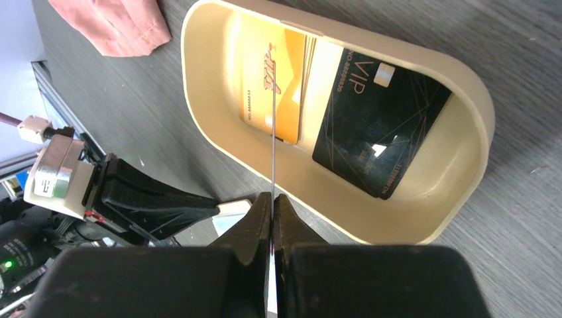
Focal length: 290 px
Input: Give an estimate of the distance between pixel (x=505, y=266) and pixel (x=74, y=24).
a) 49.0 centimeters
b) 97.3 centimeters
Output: a
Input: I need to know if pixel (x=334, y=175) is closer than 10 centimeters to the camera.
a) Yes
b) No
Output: b
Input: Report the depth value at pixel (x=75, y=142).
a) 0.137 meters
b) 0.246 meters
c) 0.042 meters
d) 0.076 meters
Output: b
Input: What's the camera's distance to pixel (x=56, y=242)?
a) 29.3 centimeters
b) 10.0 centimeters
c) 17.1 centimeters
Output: a
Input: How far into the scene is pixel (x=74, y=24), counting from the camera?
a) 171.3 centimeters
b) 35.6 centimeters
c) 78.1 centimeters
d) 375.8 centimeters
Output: b
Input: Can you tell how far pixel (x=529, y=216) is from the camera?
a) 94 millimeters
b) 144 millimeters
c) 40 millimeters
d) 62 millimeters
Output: b
